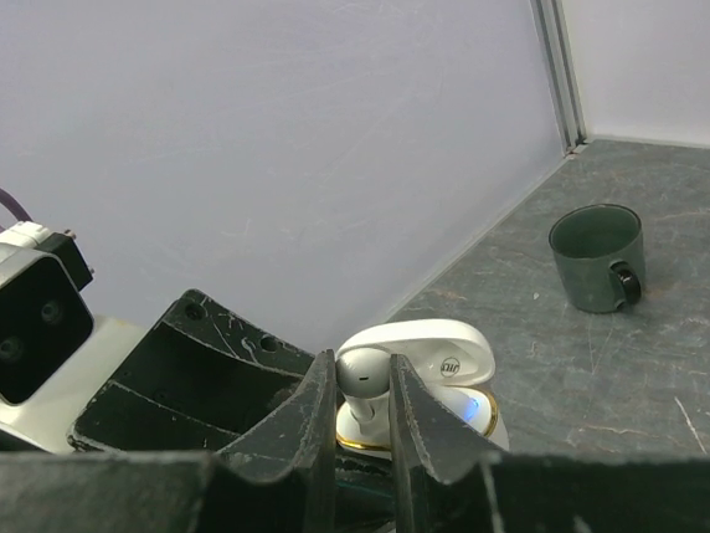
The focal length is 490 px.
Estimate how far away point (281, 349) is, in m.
0.190
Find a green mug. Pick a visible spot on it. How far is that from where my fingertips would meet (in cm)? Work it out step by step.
Where the fingertips would meet: pixel (366, 367), depth ~ 14.9 cm
Green mug: pixel (596, 241), depth ~ 54.1 cm
Forward = object depth - fingertip depth = 54.1 - 14.9 = 39.2 cm
Right of the fingertips ~ 25.3 cm
Down from the fingertips ~ -8.5 cm
Straight-line distance = sqrt(forward**2 + right**2 + down**2) = sqrt(39.2**2 + 25.3**2 + (-8.5)**2) = 47.4 cm
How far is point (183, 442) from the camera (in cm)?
15.8
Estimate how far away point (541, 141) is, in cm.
82.6
